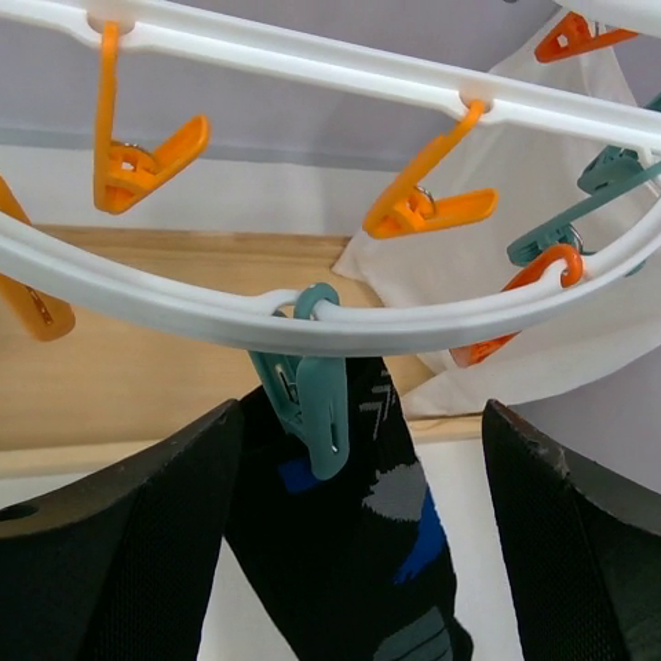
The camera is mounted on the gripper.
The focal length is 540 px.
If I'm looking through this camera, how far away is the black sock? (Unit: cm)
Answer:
20.2 cm
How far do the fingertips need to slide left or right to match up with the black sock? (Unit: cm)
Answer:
left: 0.7 cm
